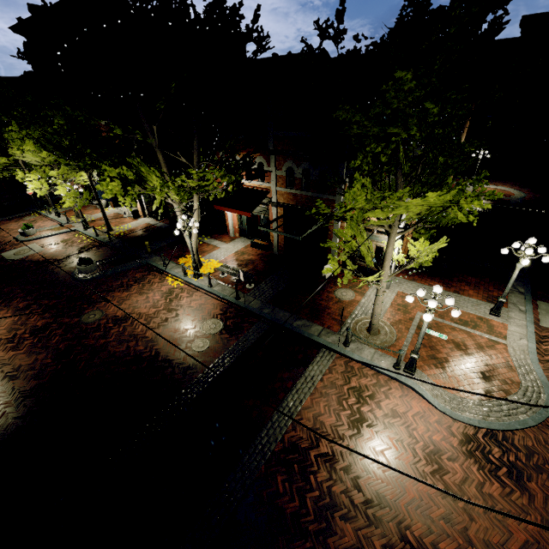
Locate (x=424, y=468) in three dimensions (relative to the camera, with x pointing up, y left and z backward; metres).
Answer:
(-5.23, -4.03, -7.39)

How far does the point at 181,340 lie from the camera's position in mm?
11672

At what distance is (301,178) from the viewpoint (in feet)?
47.3

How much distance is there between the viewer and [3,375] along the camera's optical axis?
10461mm

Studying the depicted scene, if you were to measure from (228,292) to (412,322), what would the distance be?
8806 mm

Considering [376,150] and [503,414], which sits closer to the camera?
[376,150]

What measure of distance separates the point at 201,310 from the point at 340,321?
658 cm

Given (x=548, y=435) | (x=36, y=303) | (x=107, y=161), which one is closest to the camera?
(x=548, y=435)

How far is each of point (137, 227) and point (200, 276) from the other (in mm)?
10461

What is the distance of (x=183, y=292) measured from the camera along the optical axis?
1470 centimetres

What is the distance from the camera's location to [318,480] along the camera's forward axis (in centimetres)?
722

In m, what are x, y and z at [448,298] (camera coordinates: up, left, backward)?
(-0.68, -5.01, -7.91)

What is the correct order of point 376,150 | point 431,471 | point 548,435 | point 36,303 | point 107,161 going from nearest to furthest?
point 376,150 → point 431,471 → point 548,435 → point 107,161 → point 36,303

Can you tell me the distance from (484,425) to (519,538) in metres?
2.60

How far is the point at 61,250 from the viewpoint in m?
19.6

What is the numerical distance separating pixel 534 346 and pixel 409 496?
26.5ft

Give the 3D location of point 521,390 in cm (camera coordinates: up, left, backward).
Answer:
(-388, -824, -917)

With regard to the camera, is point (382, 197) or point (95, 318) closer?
point (382, 197)

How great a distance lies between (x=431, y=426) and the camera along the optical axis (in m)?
8.32

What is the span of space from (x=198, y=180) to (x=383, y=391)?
12123 mm

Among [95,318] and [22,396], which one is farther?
[95,318]

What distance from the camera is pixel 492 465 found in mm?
7418

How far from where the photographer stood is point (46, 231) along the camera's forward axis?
73.4 feet
